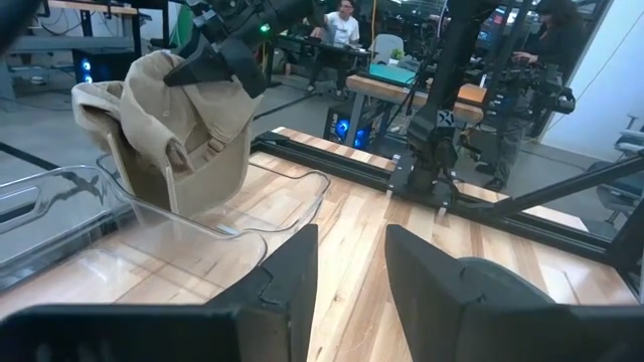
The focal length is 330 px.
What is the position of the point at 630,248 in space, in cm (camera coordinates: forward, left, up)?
(54.6, -51.9, -11.0)

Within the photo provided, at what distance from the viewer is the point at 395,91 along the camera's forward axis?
173.6 cm

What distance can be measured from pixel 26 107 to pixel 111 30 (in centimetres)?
124.1

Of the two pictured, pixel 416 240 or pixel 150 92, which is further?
pixel 150 92

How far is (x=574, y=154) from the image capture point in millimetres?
3741

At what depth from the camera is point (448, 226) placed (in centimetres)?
59.0

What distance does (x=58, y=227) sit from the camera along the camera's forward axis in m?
0.37

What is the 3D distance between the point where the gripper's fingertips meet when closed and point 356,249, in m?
0.38

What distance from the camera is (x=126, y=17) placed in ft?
10.61

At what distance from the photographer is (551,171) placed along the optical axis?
11.303ft

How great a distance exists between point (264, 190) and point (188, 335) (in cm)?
56.0

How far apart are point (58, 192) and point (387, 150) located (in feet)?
7.36

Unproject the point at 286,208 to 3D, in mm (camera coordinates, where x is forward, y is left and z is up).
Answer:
(550, 64, -41)

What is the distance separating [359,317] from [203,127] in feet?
1.00

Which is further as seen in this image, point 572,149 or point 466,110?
point 572,149

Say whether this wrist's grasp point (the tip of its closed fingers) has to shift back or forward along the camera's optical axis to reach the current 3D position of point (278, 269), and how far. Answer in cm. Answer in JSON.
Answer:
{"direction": "back", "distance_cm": 3.8}

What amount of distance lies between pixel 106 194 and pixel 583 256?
756 mm

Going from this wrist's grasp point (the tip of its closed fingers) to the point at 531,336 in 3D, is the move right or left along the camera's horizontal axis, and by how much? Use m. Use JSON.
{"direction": "right", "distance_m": 0.017}

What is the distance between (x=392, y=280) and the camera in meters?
0.10

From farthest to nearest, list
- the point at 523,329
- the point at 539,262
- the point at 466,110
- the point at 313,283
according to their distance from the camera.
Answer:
the point at 466,110
the point at 539,262
the point at 313,283
the point at 523,329

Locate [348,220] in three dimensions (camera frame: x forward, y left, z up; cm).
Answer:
(54.9, -4.1, -6.1)

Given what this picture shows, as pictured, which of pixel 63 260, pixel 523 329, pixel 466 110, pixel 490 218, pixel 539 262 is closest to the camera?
pixel 523 329

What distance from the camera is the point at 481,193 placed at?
0.74m

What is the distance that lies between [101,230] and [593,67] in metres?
4.63

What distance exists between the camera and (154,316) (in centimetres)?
3.5

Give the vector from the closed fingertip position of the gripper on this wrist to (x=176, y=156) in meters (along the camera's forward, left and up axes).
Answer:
(0.258, 0.177, 0.050)

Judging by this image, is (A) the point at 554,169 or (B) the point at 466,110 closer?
(B) the point at 466,110
